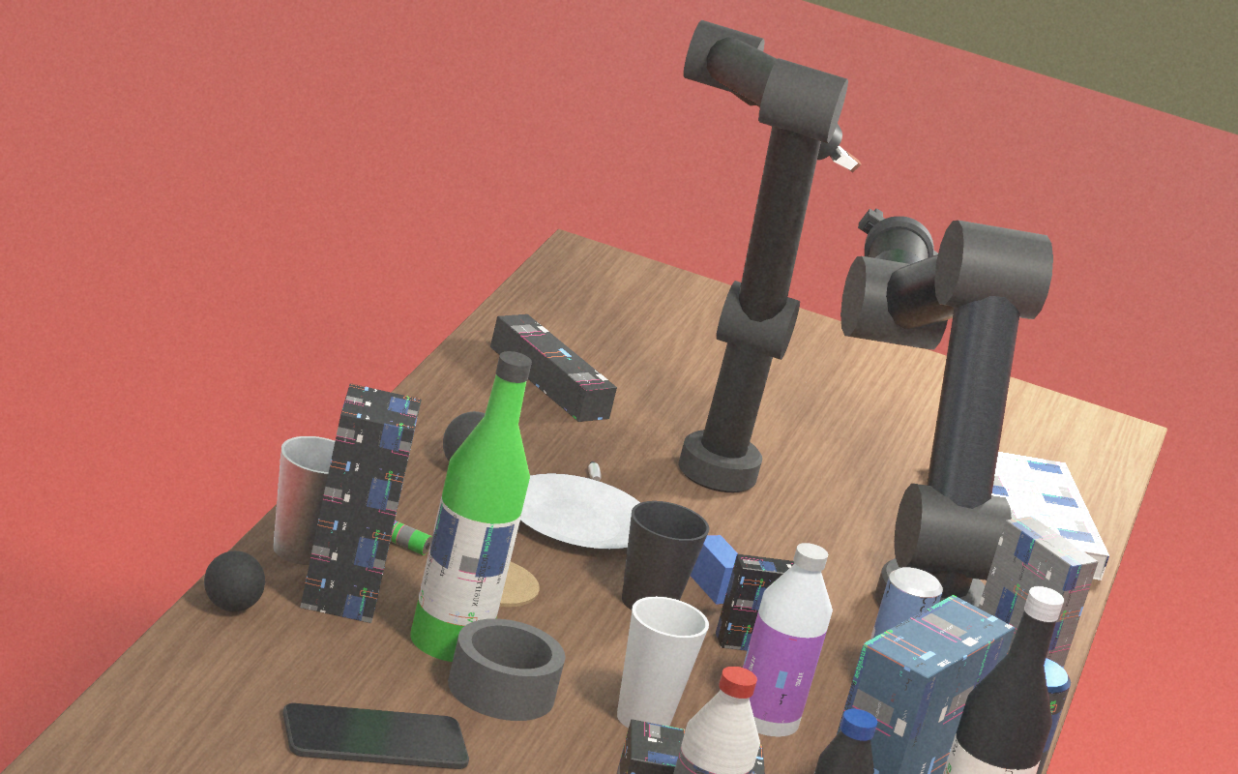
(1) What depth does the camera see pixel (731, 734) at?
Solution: Around 260 centimeters
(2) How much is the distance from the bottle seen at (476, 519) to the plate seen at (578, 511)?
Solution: Around 41 centimeters
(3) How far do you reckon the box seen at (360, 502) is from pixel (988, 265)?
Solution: Around 70 centimeters
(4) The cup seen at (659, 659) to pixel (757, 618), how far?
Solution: Around 12 centimeters
